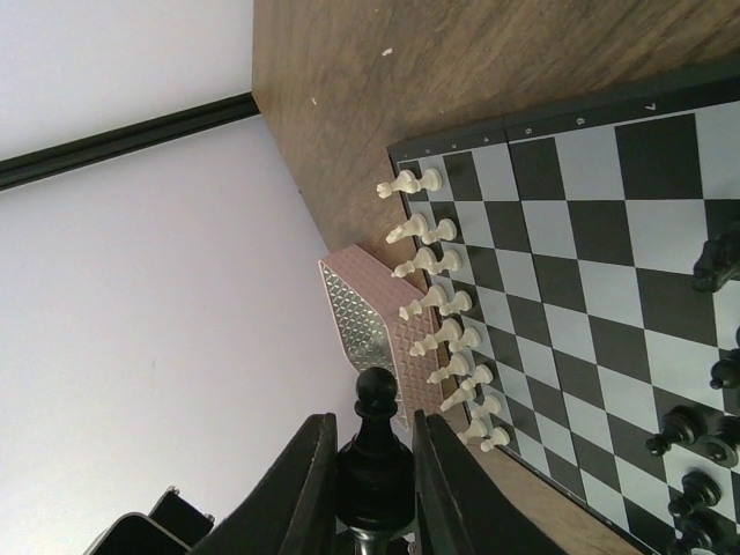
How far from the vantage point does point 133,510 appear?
0.606m

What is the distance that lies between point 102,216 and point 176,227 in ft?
0.357

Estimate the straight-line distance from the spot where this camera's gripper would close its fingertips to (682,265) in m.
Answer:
0.157

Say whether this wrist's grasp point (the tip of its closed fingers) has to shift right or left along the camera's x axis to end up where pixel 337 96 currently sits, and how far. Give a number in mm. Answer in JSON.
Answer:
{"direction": "left", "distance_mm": 32}

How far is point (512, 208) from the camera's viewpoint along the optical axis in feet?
0.846

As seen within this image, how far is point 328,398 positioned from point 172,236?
1.159 ft

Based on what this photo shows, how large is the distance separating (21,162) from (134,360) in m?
0.335

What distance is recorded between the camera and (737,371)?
0.486ft

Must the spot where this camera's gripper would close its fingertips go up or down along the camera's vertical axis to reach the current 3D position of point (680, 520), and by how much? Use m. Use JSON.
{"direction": "down", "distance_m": 0.095}

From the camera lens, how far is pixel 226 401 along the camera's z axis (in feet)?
2.191

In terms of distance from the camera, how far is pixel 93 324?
0.650 meters

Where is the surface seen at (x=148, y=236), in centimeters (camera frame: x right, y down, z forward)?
(-34.1, -6.4, 69.9)

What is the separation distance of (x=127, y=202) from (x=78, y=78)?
19.3 centimetres

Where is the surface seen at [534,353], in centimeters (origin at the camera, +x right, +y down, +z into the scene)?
(11.0, 5.0, 29.6)

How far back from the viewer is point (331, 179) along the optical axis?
0.556 meters

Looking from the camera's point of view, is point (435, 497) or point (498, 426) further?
point (498, 426)

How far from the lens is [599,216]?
208mm

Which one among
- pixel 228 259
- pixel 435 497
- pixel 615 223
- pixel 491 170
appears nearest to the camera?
pixel 435 497

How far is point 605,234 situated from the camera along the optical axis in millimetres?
208

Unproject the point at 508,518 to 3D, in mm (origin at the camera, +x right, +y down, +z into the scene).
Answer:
(17, 30, 55)

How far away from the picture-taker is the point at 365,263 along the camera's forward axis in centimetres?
52.0

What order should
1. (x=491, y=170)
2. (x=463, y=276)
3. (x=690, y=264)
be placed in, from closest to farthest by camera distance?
(x=690, y=264), (x=491, y=170), (x=463, y=276)

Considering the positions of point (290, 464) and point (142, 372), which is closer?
point (290, 464)

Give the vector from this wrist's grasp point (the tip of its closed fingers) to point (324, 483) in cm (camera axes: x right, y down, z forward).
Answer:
(-0.9, 0.2, -1.5)

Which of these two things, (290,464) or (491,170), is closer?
(290,464)

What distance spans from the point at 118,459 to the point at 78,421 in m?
0.077

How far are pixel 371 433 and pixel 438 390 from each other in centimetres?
43.1
